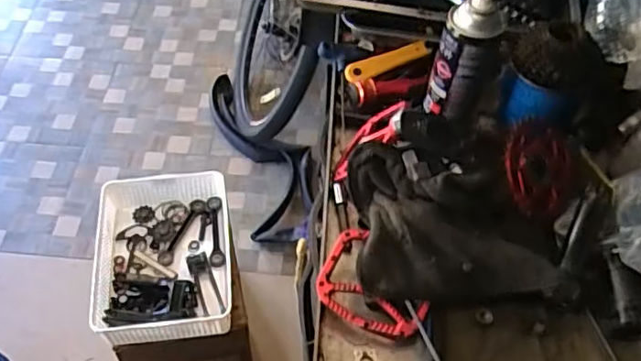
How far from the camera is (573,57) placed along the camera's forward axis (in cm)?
71.5

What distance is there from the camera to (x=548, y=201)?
2.378 feet

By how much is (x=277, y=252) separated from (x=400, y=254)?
3.475 ft

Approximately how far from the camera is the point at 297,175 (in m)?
1.869

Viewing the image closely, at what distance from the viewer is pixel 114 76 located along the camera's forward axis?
2.058 metres

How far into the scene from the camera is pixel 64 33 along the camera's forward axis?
2197 mm

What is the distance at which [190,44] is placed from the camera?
223.6 centimetres

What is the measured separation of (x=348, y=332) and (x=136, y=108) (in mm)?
1555

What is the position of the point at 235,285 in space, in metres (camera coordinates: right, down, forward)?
(-0.166, 0.204, 1.163)

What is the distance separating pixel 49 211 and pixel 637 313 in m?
1.568

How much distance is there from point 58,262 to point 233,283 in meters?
0.719

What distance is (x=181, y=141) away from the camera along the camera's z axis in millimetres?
1904

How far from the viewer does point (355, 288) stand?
62.2cm

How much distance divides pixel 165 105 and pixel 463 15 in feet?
4.857

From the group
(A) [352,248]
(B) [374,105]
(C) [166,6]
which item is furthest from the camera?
(C) [166,6]

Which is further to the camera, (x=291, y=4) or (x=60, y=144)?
(x=60, y=144)

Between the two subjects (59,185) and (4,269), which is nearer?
(4,269)

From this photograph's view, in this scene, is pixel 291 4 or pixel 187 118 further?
pixel 187 118

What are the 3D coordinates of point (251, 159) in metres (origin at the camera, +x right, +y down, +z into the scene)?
(-0.222, -0.064, 1.912)

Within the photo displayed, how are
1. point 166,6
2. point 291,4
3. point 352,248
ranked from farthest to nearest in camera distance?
point 166,6
point 291,4
point 352,248

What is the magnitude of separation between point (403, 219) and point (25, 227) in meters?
1.409

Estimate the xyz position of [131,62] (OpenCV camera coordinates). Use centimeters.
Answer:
(-67.3, -41.7, 211.6)

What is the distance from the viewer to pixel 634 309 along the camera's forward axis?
61.5 cm
